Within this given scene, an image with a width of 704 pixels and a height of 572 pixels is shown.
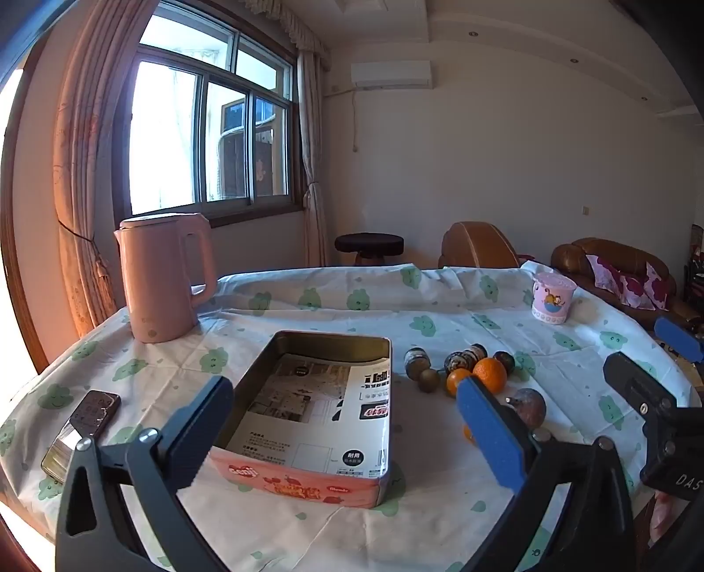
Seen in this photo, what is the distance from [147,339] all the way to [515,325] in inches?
26.58

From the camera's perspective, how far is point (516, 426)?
0.216 feet

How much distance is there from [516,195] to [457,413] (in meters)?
2.621

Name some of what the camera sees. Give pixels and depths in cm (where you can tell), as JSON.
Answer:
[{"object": "phone", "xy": [84, 427]}, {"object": "pink kettle", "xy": [165, 277], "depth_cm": 38.6}, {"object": "open rectangular tin", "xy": [317, 409], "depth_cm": 27.4}]

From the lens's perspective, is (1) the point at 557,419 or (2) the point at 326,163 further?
(2) the point at 326,163

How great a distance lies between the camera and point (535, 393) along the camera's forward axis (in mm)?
208

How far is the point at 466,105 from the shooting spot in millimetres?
1884

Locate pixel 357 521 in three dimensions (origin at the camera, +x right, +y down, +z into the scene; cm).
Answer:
(1.0, 16.8, 15.4)

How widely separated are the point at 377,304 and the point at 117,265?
99.3cm

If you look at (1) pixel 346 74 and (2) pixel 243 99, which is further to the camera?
(1) pixel 346 74

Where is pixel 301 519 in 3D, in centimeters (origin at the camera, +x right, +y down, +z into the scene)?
(-3.3, 16.8, 15.4)

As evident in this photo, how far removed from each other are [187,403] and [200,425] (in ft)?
0.824

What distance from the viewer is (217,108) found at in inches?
51.28

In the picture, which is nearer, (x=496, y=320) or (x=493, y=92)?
(x=496, y=320)

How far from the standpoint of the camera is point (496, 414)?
0.073 metres

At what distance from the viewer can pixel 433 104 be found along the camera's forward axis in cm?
198.2

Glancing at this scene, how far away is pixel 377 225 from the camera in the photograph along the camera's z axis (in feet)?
8.486

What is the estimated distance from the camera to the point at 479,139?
1979mm
